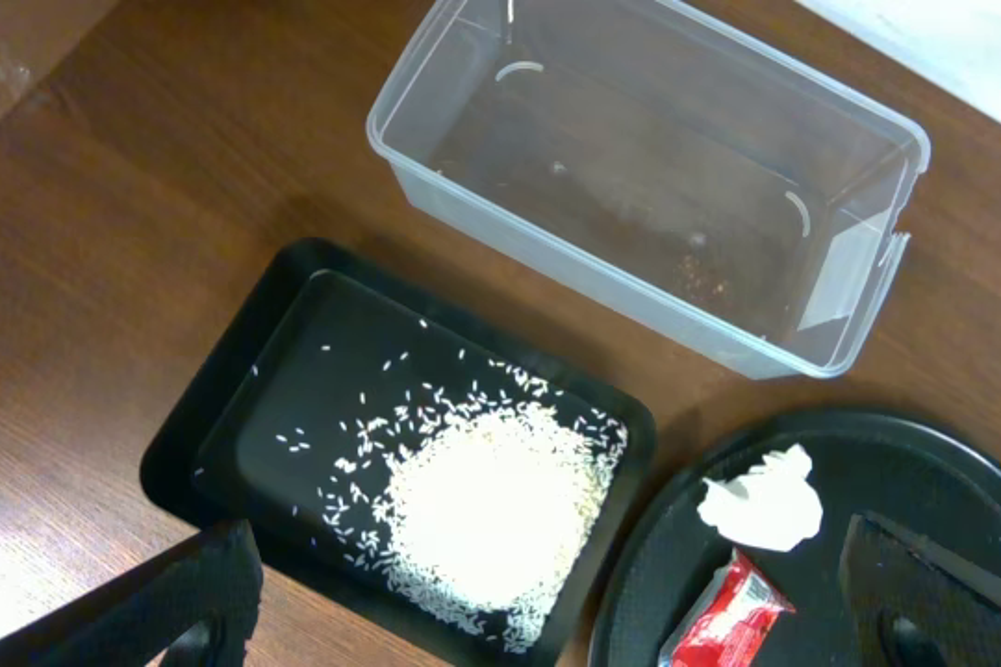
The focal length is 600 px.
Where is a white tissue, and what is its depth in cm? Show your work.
Pixel: (762, 508)
Edges: (716, 527), (810, 489)
Span in the image = √((810 − 716)² + (527 − 489)²) = 101 px
Real span ≈ 6.4 cm
Distance from the camera = focal length × real span / span in the image = 600 × 6.4 / 101 = 38.0 cm
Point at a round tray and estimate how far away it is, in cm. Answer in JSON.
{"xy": [898, 471], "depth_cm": 43.2}
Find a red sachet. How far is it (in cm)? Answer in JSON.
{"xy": [722, 632], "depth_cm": 38.3}
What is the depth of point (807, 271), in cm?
45.7
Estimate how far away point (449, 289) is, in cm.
43.1
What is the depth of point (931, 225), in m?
0.484
